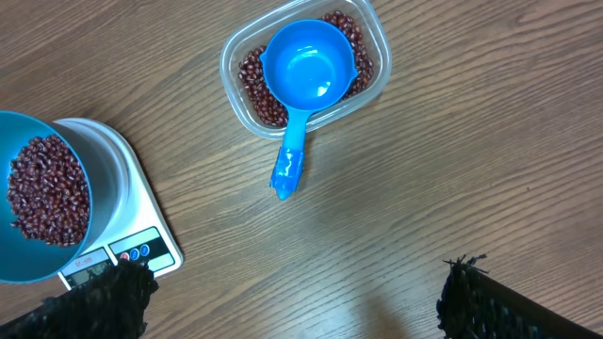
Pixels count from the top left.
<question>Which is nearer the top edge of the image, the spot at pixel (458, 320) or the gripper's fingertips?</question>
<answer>The gripper's fingertips.</answer>
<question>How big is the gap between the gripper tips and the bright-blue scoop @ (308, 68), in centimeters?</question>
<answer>About 27.2 centimeters.</answer>
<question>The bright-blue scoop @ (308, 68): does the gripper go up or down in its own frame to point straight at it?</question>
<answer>Up.</answer>
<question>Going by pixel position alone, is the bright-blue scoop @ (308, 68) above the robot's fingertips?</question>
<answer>Yes.</answer>
